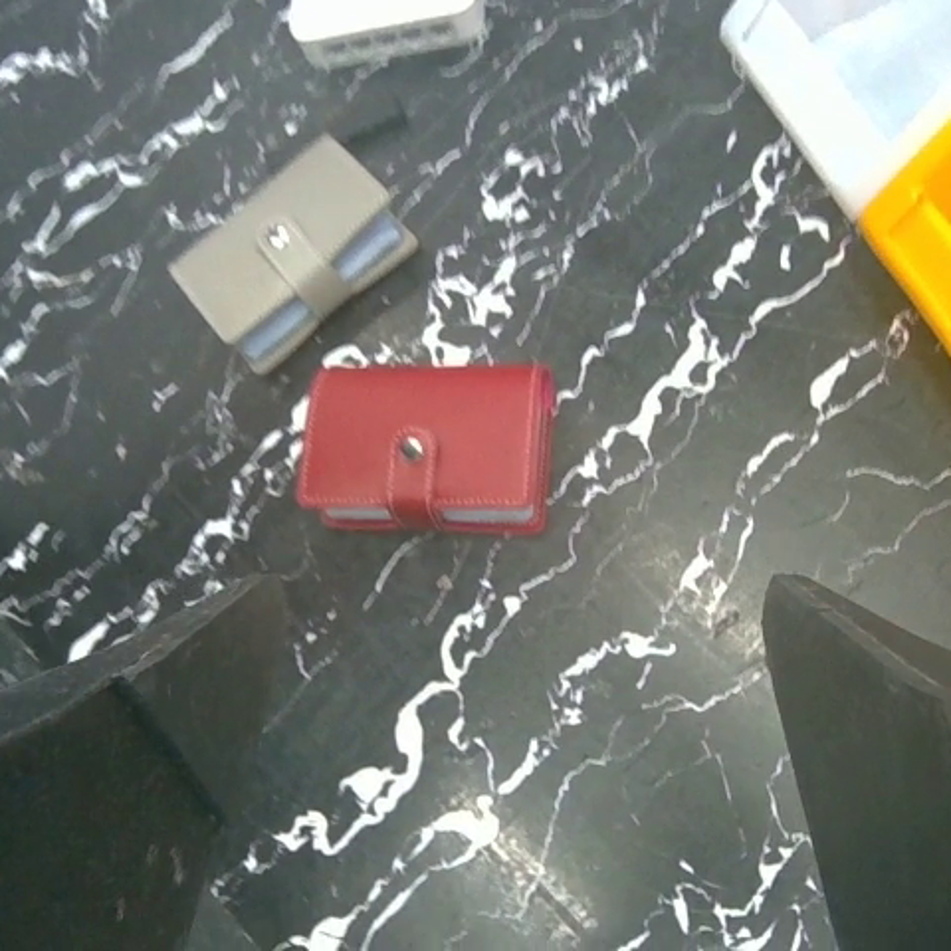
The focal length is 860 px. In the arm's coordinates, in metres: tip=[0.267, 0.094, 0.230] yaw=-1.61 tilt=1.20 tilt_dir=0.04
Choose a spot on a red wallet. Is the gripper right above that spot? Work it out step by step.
Red wallet: pixel (422, 434)
Going straight down, the gripper lands at: (621, 696)
Error right in the image ≈ -0.076 m
Error up in the image ≈ 0.106 m
Image right, in the arm's axes = (cos(yaw), sin(yaw)) = (cos(-1.61), sin(-1.61)) = (-0.039, -0.999)
Image up, in the arm's axes = (-sin(yaw), cos(yaw)) = (0.999, -0.039)
Move = error right × image right + error up × image up = -0.076 × (-0.039, -0.999) + 0.106 × (0.999, -0.039) = (0.109, 0.072) m
Target = tip + move = (0.267, 0.094) + (0.109, 0.072) = (0.376, 0.166) m
Length of the move = √(0.109² + 0.072²) = 0.131 m
Lined up (within 0.02 m)? 0.131 ≥ 0.02, so no
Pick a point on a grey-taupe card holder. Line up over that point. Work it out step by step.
Grey-taupe card holder: pixel (312, 242)
Going straight down, the gripper lands at: (621, 696)
Error right in the image ≈ -0.133 m
Error up in the image ≈ 0.207 m
Image right, in the arm's axes = (cos(yaw), sin(yaw)) = (cos(-1.61), sin(-1.61)) = (-0.039, -0.999)
Image up, in the arm's axes = (-sin(yaw), cos(yaw)) = (0.999, -0.039)
Move = error right × image right + error up × image up = -0.133 × (-0.039, -0.999) + 0.207 × (0.999, -0.039) = (0.212, 0.125) m
Target = tip + move = (0.267, 0.094) + (0.212, 0.125) = (0.479, 0.219) m
Length of the move = √(0.212² + 0.125²) = 0.246 m
Lined up before the move (within 0.02 m)? 0.246 ≥ 0.02, so no
